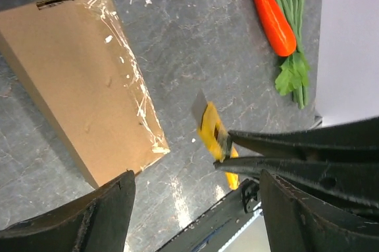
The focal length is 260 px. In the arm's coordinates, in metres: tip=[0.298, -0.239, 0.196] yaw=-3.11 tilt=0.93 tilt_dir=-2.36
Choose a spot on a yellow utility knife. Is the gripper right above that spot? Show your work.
Yellow utility knife: pixel (213, 133)
Spot straight below the gripper: (96, 133)
Offset right in the image ≈ 0.019 m
Offset up in the image ≈ 0.020 m
Image right, in the arm's axes = (cos(yaw), sin(yaw)) = (cos(-3.11), sin(-3.11)) = (-1.000, -0.032)
Image up, in the arm's axes = (-sin(yaw), cos(yaw)) = (0.032, -1.000)
Move = offset right × image right + offset up × image up = 0.019 × (-1.000, -0.032) + 0.020 × (0.032, -1.000) = (-0.018, -0.021) m
Goal = tip + move = (0.298, -0.239) + (-0.018, -0.021) = (0.280, -0.260) m
Distance to move = √((-0.018)² + (-0.021)²) = 0.028 m
Lined up (within 0.02 m)? 0.028 ≥ 0.02, so no
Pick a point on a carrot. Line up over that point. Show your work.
Carrot: pixel (274, 19)
Spot straight below the gripper: (96, 133)
Offset right in the image ≈ 0.335 m
Offset up in the image ≈ 0.135 m
Image right, in the arm's axes = (cos(yaw), sin(yaw)) = (cos(-3.11), sin(-3.11)) = (-1.000, -0.032)
Image up, in the arm's axes = (-sin(yaw), cos(yaw)) = (0.032, -1.000)
Move = offset right × image right + offset up × image up = 0.335 × (-1.000, -0.032) + 0.135 × (0.032, -1.000) = (-0.331, -0.146) m
Goal = tip + move = (0.298, -0.239) + (-0.331, -0.146) = (-0.033, -0.385) m
Distance to move = √((-0.331)² + (-0.146)²) = 0.362 m
Lined up before moving (within 0.02 m)? 0.362 ≥ 0.02, so no
